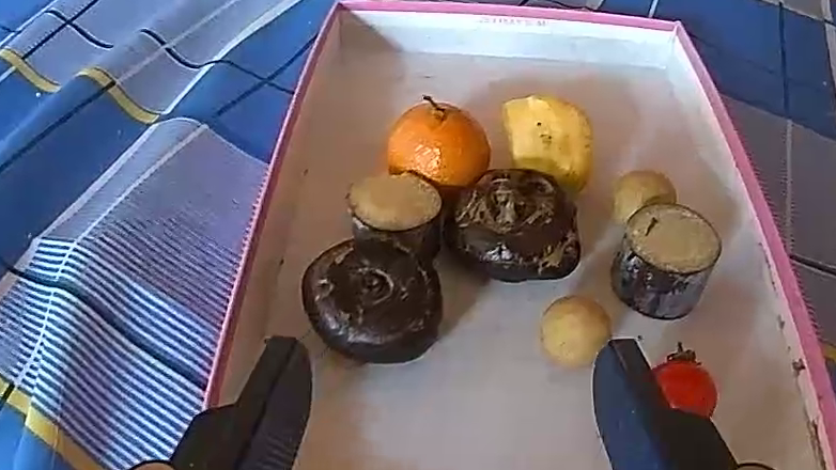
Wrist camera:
(1) If this photo were rotated 180 degrees, which side would the small red tomato near (682, 380) be on, right or left?
Solution: Left
(2) If y grows downward from the top of the photo, does the yellow fruit near (546, 130) have a bigger y than the dark wrinkled fruit near (510, 222)?
Solution: No
(3) If the photo were cut vertically halfway between the small red tomato near (682, 380) and the yellow fruit near (546, 130), would the small red tomato near (682, 380) be on the right or left piece?
Solution: Right
(4) If the camera swivels sideways, in which direction, left or right, is the yellow fruit near (546, 130) lost before it is ever centred?
Solution: Left
